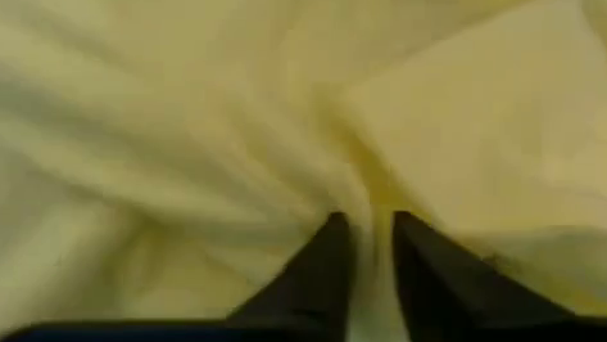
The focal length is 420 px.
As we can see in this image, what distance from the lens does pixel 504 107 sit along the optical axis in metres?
0.13

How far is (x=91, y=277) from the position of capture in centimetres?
10.3

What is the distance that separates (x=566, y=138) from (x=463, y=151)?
45 mm

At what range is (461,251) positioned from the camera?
79 mm

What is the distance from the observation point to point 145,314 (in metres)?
0.11

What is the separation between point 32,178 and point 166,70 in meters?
0.04

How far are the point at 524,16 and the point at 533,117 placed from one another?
0.132ft

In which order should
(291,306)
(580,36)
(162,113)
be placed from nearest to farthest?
(291,306), (162,113), (580,36)

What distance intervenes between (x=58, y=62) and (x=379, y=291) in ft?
0.33

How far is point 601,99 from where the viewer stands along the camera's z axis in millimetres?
149

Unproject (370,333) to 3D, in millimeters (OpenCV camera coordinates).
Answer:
(18, 44, 113)

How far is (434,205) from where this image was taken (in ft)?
0.38

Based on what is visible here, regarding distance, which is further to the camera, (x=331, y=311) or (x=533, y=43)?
(x=533, y=43)

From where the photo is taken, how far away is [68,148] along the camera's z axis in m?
0.11

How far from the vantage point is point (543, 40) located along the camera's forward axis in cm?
14.6

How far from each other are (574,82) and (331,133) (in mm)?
97

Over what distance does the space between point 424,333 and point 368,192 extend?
0.05 meters

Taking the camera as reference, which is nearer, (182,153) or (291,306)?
(291,306)

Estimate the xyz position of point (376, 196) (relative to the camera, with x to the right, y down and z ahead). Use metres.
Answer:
(0.021, 0.007, 0.116)

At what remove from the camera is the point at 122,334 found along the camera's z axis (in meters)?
0.04

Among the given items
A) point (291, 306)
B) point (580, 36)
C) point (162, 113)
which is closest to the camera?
point (291, 306)

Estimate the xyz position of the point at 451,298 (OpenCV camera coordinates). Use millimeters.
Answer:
(23, 20, 64)

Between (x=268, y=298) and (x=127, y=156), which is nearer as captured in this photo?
(x=268, y=298)
